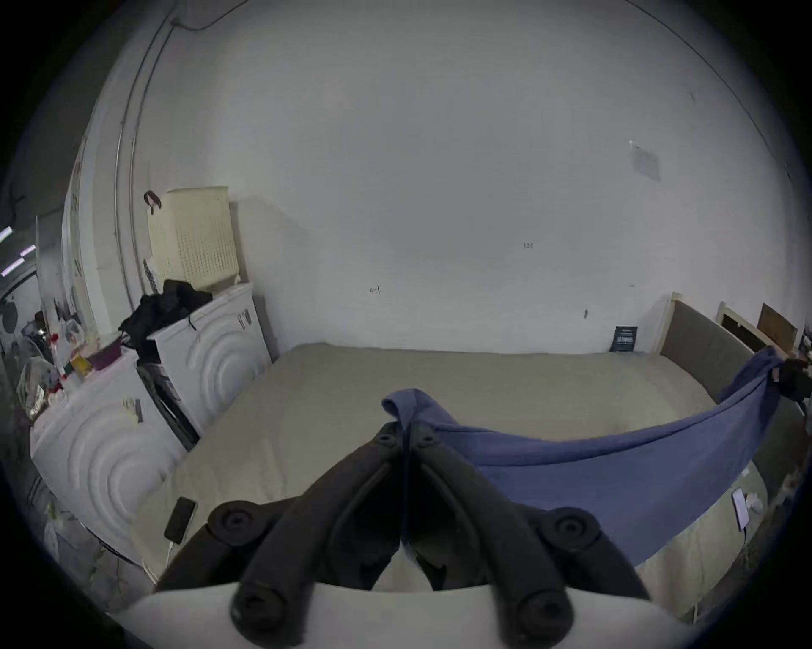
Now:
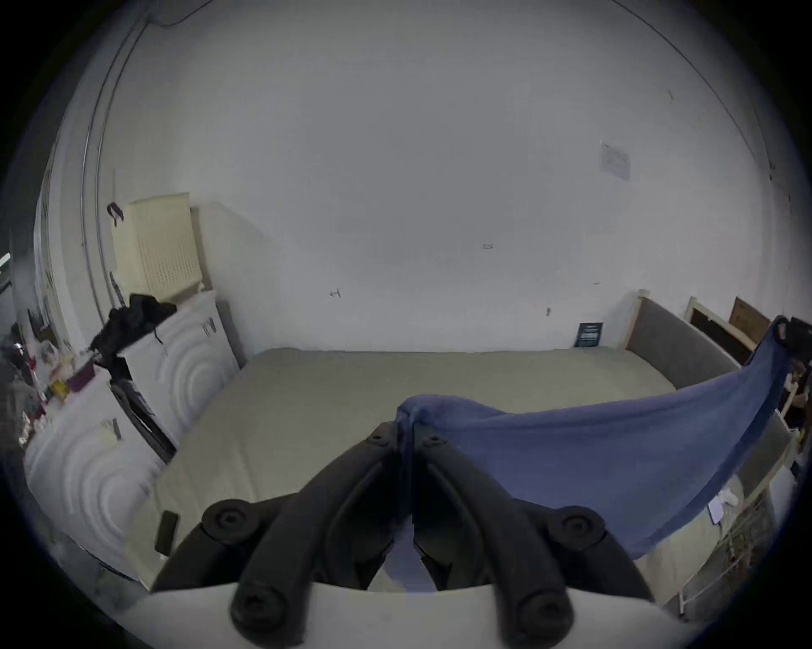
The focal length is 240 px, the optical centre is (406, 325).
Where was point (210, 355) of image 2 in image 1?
[244, 346]
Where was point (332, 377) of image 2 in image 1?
[368, 372]
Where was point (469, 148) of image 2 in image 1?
[507, 149]
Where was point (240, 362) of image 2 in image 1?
[273, 356]
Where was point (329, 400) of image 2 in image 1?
[365, 395]
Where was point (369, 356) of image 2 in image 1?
[406, 354]
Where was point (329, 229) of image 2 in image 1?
[370, 225]
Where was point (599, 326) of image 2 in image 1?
[634, 330]
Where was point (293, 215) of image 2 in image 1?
[334, 211]
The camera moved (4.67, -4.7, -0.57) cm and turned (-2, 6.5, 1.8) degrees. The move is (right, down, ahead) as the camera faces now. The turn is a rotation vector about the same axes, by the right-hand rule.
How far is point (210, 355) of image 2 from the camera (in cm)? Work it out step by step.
Match in image 1: (244, 346)
Lens distortion: too large to triangulate
Estimated depth ≈ 85.4 cm
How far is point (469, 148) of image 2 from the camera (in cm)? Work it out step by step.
Match in image 1: (507, 149)
Lens distortion: too large to triangulate
Estimated depth ≈ 72.9 cm
